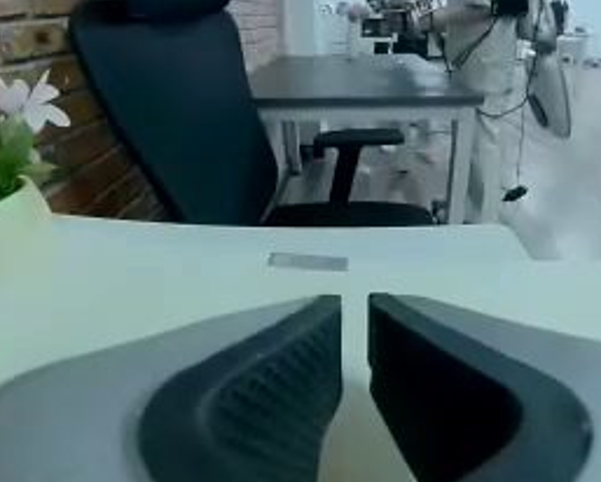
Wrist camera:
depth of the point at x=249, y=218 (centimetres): 78.1
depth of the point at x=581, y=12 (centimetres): 297.2
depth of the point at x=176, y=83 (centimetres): 57.0
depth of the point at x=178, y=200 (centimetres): 55.6
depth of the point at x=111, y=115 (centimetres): 44.2
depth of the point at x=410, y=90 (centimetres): 91.9
